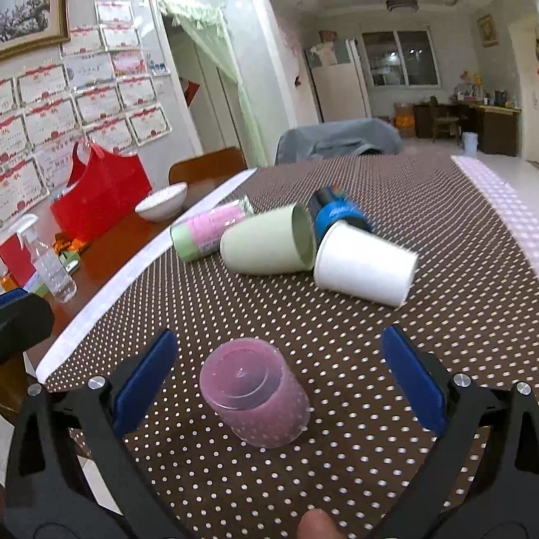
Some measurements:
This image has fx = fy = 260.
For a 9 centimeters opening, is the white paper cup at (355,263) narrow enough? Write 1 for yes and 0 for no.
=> 1
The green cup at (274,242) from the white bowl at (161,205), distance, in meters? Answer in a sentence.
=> As the crow flies, the green cup at (274,242) to the white bowl at (161,205) is 0.464 meters.
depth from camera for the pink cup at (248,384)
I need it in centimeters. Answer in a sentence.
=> In this image, the depth of the pink cup at (248,384) is roughly 13.1 centimeters.
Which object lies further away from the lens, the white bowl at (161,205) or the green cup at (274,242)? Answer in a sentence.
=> Between the white bowl at (161,205) and the green cup at (274,242), the more distant from the lens is the white bowl.
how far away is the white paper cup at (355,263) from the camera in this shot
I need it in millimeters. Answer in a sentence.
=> The white paper cup at (355,263) appears at a camera distance of 222 millimeters.
